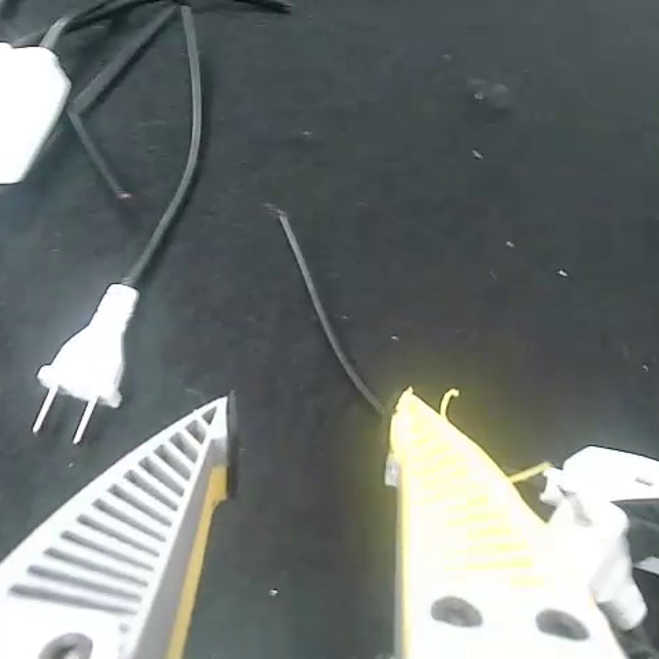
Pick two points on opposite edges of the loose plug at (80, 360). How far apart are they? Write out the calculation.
Real size ≈ 2.1 cm
Edge pixels: (55, 356), (124, 367)
Size in the image = √((124 − 55)² + (367 − 356)²) = 70 px
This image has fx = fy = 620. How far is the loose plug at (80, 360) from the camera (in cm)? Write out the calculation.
Depth = focal length × real size ÷ size in the image = 620 × 2.1 ÷ 70 = 18.6 cm
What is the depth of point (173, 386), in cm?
20.6
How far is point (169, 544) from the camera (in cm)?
8.6
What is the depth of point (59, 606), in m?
0.074
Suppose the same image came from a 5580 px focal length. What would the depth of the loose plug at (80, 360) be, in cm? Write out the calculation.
Depth = focal length × real size ÷ size in the image = 5580 × 2.1 ÷ 70 = 167.4 cm
